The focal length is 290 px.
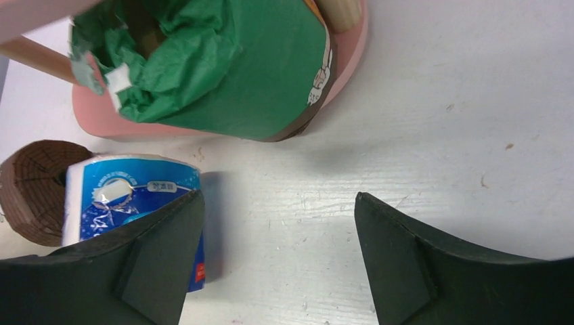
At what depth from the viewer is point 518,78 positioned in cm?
20.0

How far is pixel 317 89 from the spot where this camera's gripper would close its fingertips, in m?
0.086

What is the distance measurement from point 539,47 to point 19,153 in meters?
0.460

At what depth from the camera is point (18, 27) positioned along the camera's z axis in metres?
0.128

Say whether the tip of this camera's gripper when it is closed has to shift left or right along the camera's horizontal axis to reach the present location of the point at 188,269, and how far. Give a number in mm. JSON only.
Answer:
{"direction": "left", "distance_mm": 38}

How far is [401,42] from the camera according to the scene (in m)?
0.241

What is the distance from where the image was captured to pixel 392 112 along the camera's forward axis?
23.3 centimetres

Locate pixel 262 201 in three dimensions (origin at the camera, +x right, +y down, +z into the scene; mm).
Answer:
(-20, 36, 269)

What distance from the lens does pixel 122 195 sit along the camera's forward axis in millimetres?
215

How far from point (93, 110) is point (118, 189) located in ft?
0.697

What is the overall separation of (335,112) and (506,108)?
12.2cm

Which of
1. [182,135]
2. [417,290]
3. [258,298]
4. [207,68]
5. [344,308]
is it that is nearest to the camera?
[417,290]

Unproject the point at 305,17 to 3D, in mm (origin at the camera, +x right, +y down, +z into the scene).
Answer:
(12, -81, 163)

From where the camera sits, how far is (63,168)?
32.2 cm

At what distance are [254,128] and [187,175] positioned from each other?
0.337ft

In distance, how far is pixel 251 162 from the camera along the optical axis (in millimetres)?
283

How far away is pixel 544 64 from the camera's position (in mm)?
195

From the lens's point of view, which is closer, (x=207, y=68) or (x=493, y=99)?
(x=207, y=68)

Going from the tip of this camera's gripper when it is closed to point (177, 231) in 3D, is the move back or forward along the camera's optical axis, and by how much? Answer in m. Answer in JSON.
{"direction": "back", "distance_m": 0.039}

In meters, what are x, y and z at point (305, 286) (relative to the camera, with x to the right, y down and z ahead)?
(0.017, 0.101, 0.237)

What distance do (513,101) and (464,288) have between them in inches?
7.72

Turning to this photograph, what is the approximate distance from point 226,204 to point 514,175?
230mm

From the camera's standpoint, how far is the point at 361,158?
23.7 cm

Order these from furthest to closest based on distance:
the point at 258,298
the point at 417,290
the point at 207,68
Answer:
the point at 258,298
the point at 207,68
the point at 417,290

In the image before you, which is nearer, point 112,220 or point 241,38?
point 241,38

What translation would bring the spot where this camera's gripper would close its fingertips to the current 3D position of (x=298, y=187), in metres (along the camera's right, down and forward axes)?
(0.015, 0.004, 0.107)
